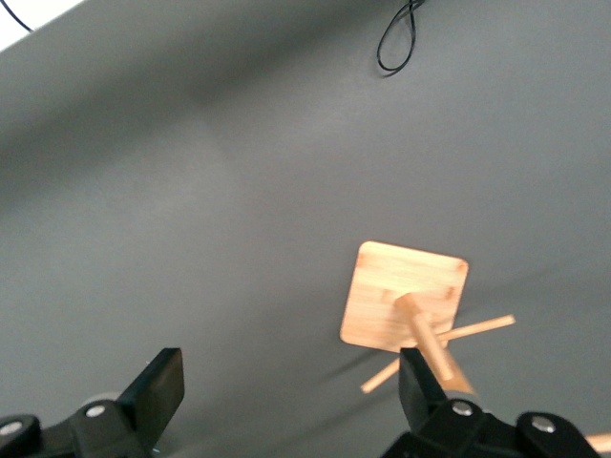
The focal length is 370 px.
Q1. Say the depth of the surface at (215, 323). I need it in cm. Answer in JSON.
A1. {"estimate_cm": 58.1}

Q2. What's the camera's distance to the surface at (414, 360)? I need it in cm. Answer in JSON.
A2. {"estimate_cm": 13.6}

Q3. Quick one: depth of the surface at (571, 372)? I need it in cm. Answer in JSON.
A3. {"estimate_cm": 57.4}

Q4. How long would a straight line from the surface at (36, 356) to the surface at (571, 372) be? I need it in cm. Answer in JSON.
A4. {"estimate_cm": 85.9}

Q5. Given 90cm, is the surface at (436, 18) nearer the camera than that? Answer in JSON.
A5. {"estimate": true}

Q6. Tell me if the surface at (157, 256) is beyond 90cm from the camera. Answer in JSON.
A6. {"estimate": false}

